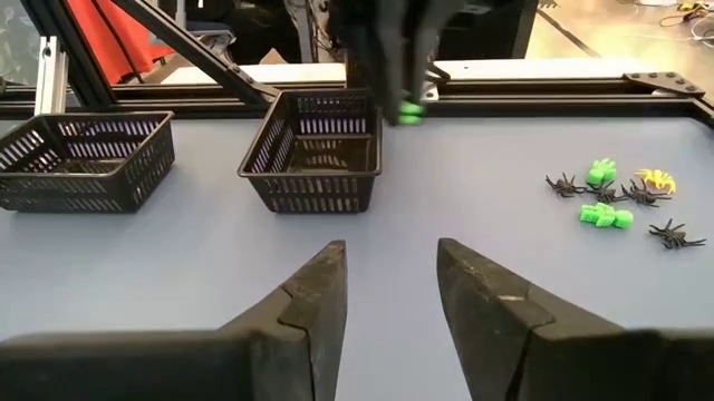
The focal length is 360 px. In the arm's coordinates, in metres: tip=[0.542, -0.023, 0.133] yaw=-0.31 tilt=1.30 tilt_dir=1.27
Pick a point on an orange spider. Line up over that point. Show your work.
Orange spider: at (658, 177)
Where the gripper would land: below the picture
Offset right in the picture ≈ 0.256 m
Offset up in the picture ≈ 0.195 m
Picture right, in the arm's axes = (cos(yaw), sin(yaw)) = (cos(-0.31), sin(-0.31)) = (0.952, -0.305)
Picture up, in the arm's axes = (-sin(yaw), cos(yaw)) = (0.305, 0.952)
Move = offset right × picture right + offset up × picture up = 0.256 × (0.952, -0.305) + 0.195 × (0.305, 0.952) = (0.303, 0.108) m
Goal = tip + move = (0.542, -0.023) + (0.303, 0.108) = (0.845, 0.085) m
Length of the move = √(0.303² + 0.108²) = 0.322 m
Already lined up (within 0.02 m)? 0.322 ≥ 0.02, so no
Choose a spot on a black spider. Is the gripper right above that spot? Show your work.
Black spider: at (673, 237)
Where the gripper would land: below the picture
Offset right in the picture ≈ 0.224 m
Offset up in the picture ≈ 0.125 m
Picture right, in the arm's axes = (cos(yaw), sin(yaw)) = (cos(-0.31), sin(-0.31)) = (0.952, -0.305)
Picture up, in the arm's axes = (-sin(yaw), cos(yaw)) = (0.305, 0.952)
Move = offset right × picture right + offset up × picture up = 0.224 × (0.952, -0.305) + 0.125 × (0.305, 0.952) = (0.251, 0.051) m
Goal = tip + move = (0.542, -0.023) + (0.251, 0.051) = (0.793, 0.028) m
Length of the move = √(0.251² + 0.051²) = 0.256 m
Lined up (within 0.02 m)? 0.256 ≥ 0.02, so no
